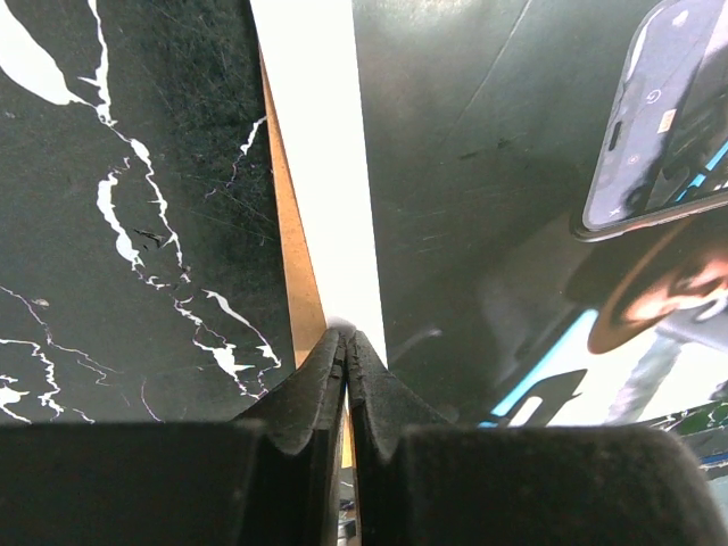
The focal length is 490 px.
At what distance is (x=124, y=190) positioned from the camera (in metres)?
0.10

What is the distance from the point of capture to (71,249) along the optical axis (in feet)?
0.36

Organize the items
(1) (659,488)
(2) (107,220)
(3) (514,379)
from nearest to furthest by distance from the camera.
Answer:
(1) (659,488) < (2) (107,220) < (3) (514,379)

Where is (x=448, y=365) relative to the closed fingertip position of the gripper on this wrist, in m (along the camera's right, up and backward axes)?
(0.036, -0.013, -0.025)

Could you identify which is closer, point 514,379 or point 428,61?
point 428,61

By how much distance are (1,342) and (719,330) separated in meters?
0.25

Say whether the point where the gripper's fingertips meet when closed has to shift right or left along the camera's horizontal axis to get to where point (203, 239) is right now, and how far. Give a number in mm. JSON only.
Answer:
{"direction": "left", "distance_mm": 33}

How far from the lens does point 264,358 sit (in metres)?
0.16

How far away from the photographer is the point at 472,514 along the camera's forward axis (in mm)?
29

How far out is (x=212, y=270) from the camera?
0.407ft

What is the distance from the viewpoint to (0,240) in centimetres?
10.4

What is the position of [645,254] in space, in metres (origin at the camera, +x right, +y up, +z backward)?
(0.087, 0.006, -0.153)

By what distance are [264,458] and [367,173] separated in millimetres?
82

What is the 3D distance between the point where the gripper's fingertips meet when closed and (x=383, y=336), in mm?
12

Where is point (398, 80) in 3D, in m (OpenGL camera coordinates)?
(0.007, 0.037, -0.095)

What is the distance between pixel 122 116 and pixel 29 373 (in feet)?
0.29

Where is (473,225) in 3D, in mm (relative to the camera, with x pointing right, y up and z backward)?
(28, 12, -128)

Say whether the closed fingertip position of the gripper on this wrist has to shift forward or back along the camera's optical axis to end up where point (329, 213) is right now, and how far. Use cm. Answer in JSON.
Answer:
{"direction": "back", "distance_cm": 3.4}

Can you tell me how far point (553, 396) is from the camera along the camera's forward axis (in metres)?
0.21

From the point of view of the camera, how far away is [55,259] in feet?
0.36

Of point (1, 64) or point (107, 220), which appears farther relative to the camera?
point (107, 220)

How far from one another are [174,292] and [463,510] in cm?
11.3

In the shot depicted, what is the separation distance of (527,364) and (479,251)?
71 mm

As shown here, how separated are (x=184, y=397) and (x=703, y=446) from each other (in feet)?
1.11

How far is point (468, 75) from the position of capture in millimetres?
97

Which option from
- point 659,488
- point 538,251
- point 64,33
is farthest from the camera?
point 538,251

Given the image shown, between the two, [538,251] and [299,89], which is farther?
[538,251]
